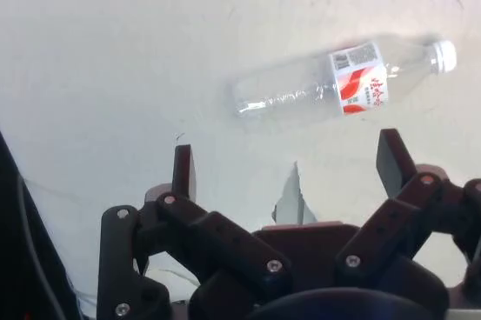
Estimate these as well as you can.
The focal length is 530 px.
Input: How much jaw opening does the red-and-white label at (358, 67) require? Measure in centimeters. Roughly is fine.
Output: Around 5 cm across.
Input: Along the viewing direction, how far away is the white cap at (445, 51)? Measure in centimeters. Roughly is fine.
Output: It's 53 cm away.
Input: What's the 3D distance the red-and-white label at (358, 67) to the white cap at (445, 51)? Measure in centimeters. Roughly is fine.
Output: Estimated: 9 cm.
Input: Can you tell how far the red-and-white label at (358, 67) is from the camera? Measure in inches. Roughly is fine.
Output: Around 21 in.
